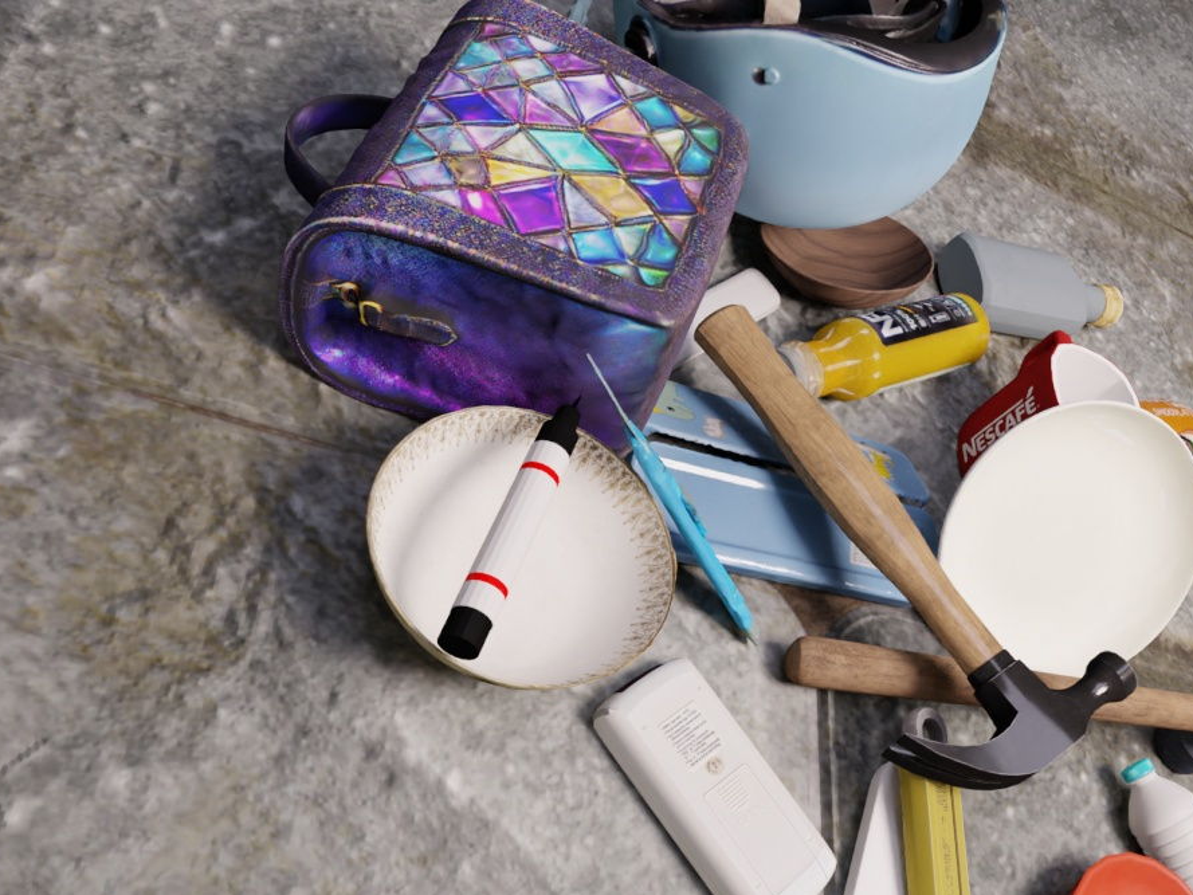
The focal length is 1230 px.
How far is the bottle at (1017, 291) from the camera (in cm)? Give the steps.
Opposite edges: (936, 272), (1121, 315)
Physical size ≈ 14.7 cm
Size in pixels = √((1121 - 936)² + (315 - 272)²) = 190 px
Depth = focal length × physical size / size in pixels = 1230 × 14.7 / 190 = 95.2 cm
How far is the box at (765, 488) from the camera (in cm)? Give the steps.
Opposite edges: (646, 437), (937, 528)
Physical size ≈ 17.8 cm
Size in pixels = √((937 - 646)² + (528 - 437)²) = 305 px
Depth = focal length × physical size / size in pixels = 1230 × 17.8 / 305 = 71.8 cm
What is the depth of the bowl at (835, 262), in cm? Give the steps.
Opposite edges: (774, 266), (933, 258)
Physical size ≈ 10.8 cm
Size in pixels = √((933 - 774)² + (266 - 258)²) = 159 px
Depth = focal length × physical size / size in pixels = 1230 × 10.8 / 159 = 83.5 cm
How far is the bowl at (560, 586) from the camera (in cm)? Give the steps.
Opposite edges: (368, 547), (674, 549)
Physical size ≈ 14.3 cm
Size in pixels = √((674 - 368)² + (549 - 547)²) = 306 px
Depth = focal length × physical size / size in pixels = 1230 × 14.3 / 306 = 57.5 cm
